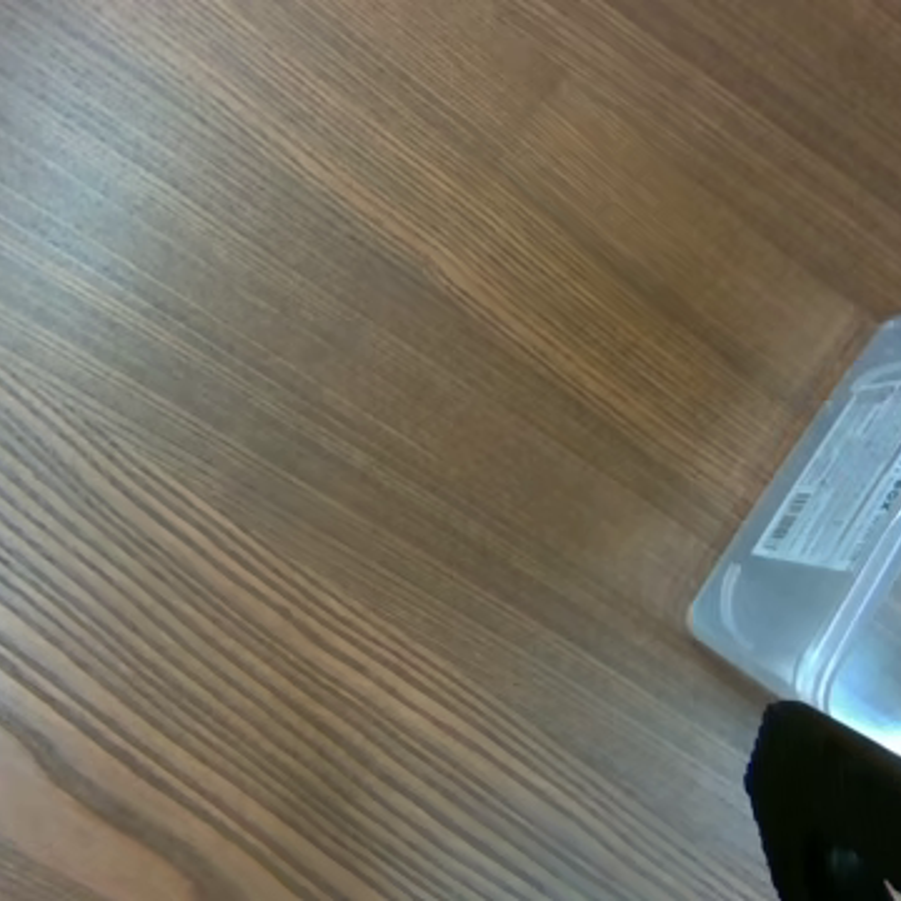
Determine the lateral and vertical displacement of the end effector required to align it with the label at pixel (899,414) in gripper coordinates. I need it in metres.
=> Right: 0.184 m and down: 0.039 m.
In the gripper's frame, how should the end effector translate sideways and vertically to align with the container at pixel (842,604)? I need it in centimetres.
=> Right: 14.1 cm and down: 7.4 cm.
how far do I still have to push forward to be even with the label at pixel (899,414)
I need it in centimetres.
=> Around 18.7 cm.
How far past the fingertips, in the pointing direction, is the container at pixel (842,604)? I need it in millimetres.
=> Around 126 mm.
